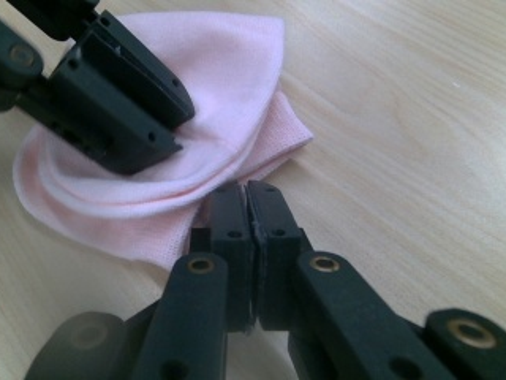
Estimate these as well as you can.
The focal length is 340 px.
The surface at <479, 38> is 0.0 inches above the tabletop.
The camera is 4.1 inches above the tabletop.
